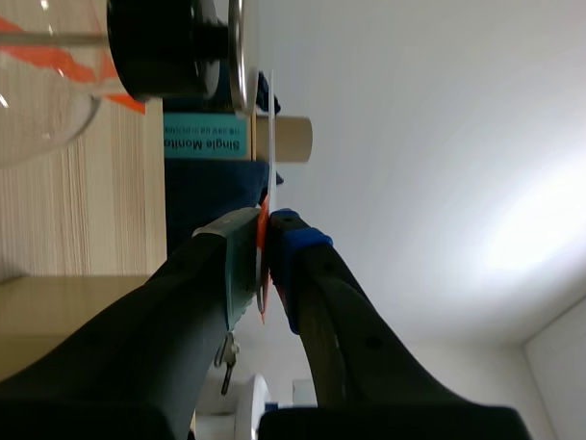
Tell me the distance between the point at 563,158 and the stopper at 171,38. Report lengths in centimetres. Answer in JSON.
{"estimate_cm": 146.0}
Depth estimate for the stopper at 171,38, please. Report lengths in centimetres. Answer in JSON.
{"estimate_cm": 10.7}
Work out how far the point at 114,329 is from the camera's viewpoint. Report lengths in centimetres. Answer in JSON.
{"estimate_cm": 6.6}
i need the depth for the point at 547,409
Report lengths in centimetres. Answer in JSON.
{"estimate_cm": 214.8}
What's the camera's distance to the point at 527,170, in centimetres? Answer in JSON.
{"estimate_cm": 126.4}
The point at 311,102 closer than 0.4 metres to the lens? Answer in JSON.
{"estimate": false}
